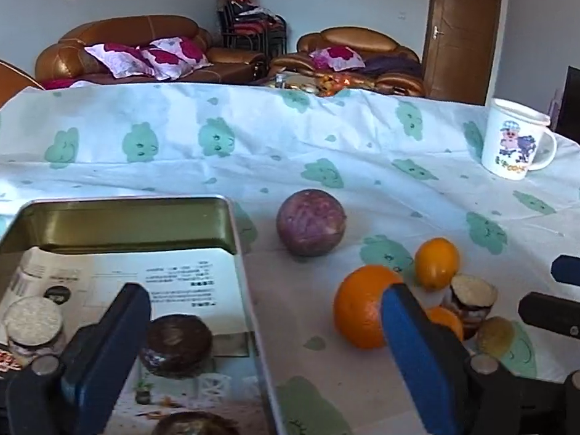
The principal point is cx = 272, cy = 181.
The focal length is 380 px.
[request] quick one: x, y, z of the white mug from the camera in centimeters? axes x forward, y right, z down.
[reply] (41.9, 33.8, -8.3)
